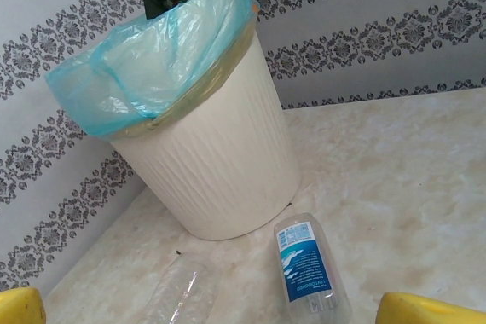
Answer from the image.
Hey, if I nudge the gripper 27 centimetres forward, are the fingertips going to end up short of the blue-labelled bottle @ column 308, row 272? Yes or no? No.
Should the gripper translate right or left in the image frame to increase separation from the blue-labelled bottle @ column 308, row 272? left
